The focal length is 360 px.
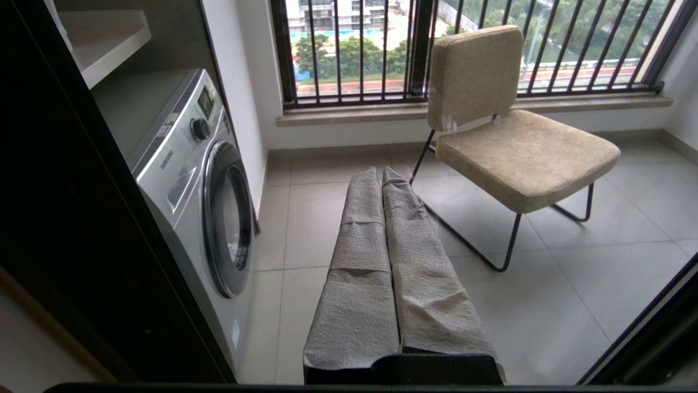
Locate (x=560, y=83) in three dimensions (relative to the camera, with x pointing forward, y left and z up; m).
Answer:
(2.084, -1.247, 0.729)

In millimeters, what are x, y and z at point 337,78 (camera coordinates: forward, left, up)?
(1962, 55, 706)

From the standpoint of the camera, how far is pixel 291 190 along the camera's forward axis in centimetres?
190.9

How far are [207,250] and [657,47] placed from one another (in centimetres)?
261.0

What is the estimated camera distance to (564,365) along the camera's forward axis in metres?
1.190

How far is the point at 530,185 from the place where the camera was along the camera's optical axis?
1274mm

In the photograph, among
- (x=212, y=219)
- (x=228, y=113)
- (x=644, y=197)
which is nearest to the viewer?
(x=212, y=219)

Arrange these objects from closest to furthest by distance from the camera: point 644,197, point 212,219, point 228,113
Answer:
point 212,219, point 228,113, point 644,197

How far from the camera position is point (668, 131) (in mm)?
2149

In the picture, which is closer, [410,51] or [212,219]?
[212,219]

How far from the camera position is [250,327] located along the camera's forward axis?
1.320 meters

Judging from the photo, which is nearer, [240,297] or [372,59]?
[240,297]

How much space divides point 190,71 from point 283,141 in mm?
1005

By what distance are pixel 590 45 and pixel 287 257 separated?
198.6cm

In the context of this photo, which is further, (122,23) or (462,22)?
(462,22)

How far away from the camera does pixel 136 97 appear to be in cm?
94.0

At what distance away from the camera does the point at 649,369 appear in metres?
0.723

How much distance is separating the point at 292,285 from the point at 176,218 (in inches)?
30.47

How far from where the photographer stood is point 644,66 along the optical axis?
209.4 centimetres

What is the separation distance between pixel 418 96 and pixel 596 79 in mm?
1062

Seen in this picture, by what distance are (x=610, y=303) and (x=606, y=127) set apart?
4.275 feet

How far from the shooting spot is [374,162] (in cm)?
204.8

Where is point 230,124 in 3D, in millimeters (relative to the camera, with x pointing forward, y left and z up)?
(1305, 428, 302)
